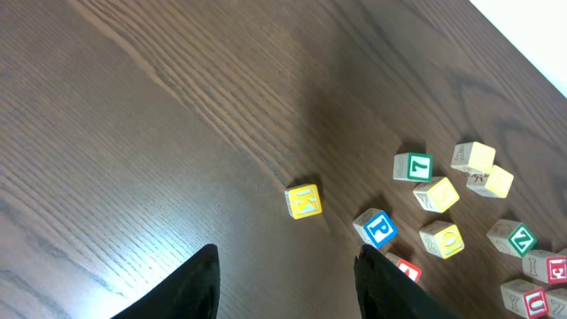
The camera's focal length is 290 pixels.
camera to the spot at (287, 88) distance pls
1: 52 centimeters
2: 33 centimeters
=> 2: 33 centimeters
Which is closest to the camera between the spot at (53, 50) and the spot at (390, 282)?
1: the spot at (390, 282)
2: the spot at (53, 50)
=> 1: the spot at (390, 282)
How far off is the spot at (415, 164) from whoever took this picture?
1: 32 centimeters
2: 17 centimeters
3: 9 centimeters
=> 1: 32 centimeters
what is distance of the spot at (199, 118) to the camera
1: 18 centimeters
2: 31 centimeters
3: 56 centimeters
=> 2: 31 centimeters
